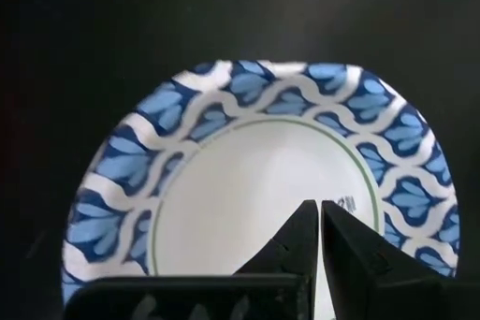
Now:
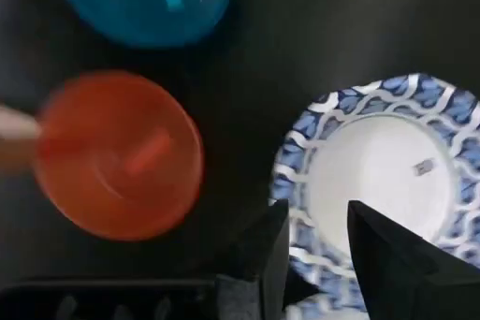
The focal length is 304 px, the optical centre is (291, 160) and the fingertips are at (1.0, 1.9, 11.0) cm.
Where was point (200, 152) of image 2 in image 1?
out of view
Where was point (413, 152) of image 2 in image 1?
[330, 186]
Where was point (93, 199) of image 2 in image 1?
out of view
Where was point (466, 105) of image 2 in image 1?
[416, 129]
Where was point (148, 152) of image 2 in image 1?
out of view
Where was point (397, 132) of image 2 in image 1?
[314, 153]
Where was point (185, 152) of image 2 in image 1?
out of view
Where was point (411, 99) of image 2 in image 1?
[343, 105]
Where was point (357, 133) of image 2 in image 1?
[255, 145]
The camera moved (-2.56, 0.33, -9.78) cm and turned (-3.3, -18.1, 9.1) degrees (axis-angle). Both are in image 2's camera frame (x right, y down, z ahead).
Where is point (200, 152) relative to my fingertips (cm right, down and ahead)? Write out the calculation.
Same point in image 1: out of view, so can't triangulate
Depth ≈ 25.5 cm
Right of the camera = (x - centre x) · depth / focal length = (200 - 291) · 25.5 / 304 = -7.6 cm
Down from the camera = (y - centre y) · depth / focal length = (152 - 160) · 25.5 / 304 = -0.7 cm
From the fingertips = (right, down, depth) - fingertips = (-7.6, -0.7, 25.5) - (1.0, 1.9, 11.0) = (-8.6, -2.6, 14.5) cm
Would closing now pinch that exact spot? no
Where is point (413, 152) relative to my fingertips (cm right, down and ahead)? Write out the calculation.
Same point in image 1: (330, 186)
Lens distortion: small
Without the rotation = (330, 186) rotated by (3.3, 18.1, -9.1) degrees = (437, 155)
Parallax in x = 437 - 413 = 24 px
Pixels from centre = 437 - 291 = 146 px
Depth = (focal length · move right - pixels from centre · move ahead) / parallax = (304 · (-2.56) - 146 · (-9.78)) / 24 = (-778.24 - (-1427.88)) / 24 = 649.64 / 24 = 27.1 cm
Right of the camera = (x - centre x) · depth / focal length = (413 - 291) · 27.1 / 304 = 10.9 cm
Down from the camera = (y - centre y) · depth / focal length = (152 - 160) · 27.1 / 304 = -0.7 cm
From the fingertips = (right, down, depth) - fingertips = (10.9, -0.7, 27.1) - (1.0, 1.9, 11.0) = (9.9, -2.6, 16.1) cm
Would closing now pinch that exact spot? no
